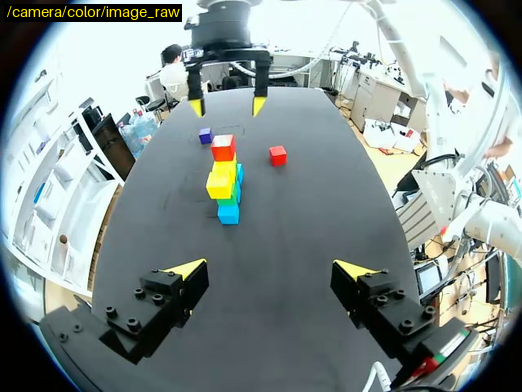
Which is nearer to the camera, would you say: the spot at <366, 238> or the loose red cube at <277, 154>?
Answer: spot at <366, 238>
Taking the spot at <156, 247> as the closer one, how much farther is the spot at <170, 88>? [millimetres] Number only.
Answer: 1186
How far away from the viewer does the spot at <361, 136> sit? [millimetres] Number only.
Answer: 1757
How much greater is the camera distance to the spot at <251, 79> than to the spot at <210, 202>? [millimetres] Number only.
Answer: 1613
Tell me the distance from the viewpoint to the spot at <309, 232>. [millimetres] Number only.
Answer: 287
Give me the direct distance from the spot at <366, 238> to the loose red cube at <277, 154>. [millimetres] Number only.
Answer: 245
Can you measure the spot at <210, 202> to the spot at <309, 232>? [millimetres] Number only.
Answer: 196
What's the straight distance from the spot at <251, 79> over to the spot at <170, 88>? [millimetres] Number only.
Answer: 1090
